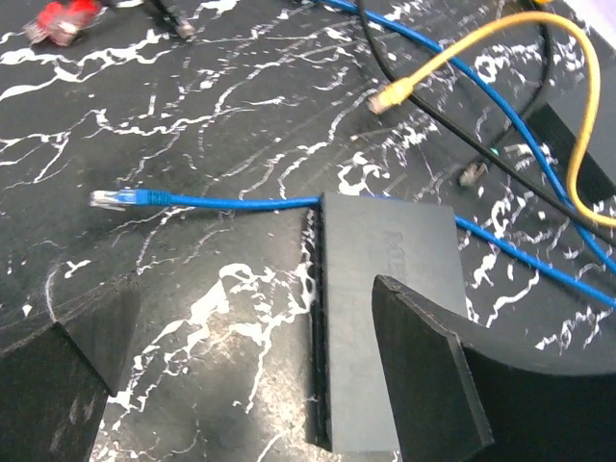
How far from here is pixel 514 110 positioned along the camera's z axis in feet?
1.327

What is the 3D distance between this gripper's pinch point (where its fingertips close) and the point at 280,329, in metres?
0.126

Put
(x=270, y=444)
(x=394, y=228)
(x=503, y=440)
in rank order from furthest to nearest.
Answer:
1. (x=394, y=228)
2. (x=270, y=444)
3. (x=503, y=440)

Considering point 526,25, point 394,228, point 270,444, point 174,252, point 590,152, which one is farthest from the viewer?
point 526,25

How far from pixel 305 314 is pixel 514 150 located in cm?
24.9

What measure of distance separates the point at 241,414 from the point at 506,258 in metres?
0.236

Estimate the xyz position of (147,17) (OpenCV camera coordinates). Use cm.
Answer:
(-12.6, -16.7, 31.8)

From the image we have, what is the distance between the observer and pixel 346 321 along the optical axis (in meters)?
0.254

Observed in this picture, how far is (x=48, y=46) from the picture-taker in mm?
284

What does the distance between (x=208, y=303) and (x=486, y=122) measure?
29.4 cm

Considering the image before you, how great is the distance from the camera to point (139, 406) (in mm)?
226

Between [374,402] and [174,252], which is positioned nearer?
[374,402]

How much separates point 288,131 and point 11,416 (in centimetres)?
27.5

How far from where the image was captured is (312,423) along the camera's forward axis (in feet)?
0.828

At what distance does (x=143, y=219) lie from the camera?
0.863ft

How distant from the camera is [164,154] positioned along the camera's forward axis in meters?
0.283

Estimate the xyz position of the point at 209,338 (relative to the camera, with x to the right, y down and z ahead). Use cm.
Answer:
(-6.1, 6.6, 25.1)

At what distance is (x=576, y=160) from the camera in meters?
0.318

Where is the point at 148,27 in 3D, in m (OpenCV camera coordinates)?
(-0.124, -0.158, 0.315)

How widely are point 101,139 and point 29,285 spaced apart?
0.106 meters

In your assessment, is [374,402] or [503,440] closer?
[503,440]

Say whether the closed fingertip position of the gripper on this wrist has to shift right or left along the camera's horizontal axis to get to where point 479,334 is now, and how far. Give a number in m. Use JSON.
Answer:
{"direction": "right", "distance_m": 0.057}

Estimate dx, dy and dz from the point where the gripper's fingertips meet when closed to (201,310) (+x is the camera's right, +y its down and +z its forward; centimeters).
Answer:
(-4.7, 3.0, 10.7)

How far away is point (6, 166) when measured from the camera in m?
0.248

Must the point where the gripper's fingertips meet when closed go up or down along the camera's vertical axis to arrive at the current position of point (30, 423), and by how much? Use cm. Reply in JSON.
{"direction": "down", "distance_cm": 1.9}

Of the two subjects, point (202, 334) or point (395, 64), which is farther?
point (395, 64)

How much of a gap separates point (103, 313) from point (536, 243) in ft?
1.129
